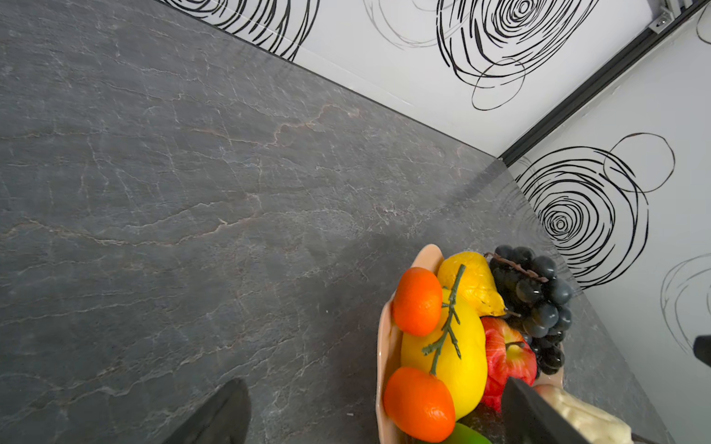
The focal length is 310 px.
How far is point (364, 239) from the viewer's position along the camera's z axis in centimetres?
33.1

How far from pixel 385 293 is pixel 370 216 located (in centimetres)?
9.0

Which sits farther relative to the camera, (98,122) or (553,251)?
(553,251)

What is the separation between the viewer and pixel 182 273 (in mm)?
217

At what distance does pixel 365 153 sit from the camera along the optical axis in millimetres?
425

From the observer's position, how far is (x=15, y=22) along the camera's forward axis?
0.818ft

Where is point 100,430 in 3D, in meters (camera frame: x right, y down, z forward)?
(-0.122, 0.093, 0.160)

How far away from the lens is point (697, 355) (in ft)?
0.697

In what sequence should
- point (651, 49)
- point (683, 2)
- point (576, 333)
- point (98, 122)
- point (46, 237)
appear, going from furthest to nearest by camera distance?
point (651, 49) > point (683, 2) > point (576, 333) > point (98, 122) > point (46, 237)

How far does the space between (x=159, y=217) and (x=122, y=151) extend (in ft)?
0.190

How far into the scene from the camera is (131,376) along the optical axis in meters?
0.177

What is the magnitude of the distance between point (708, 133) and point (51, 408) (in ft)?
2.989

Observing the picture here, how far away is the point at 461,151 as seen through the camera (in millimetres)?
645

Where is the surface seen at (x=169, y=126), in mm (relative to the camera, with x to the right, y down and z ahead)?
(-157, -77, 275)

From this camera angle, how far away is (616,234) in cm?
62.4

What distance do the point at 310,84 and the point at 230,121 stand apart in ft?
0.532

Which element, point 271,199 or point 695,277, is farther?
point 695,277

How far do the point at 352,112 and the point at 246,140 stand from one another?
0.199m

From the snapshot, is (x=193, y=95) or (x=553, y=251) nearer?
(x=193, y=95)

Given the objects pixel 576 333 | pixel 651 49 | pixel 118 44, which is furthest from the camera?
pixel 651 49

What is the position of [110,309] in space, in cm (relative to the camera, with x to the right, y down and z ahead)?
(-13.7, 4.6, 18.7)

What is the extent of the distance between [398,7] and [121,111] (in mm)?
396

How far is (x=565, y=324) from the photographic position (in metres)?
0.238
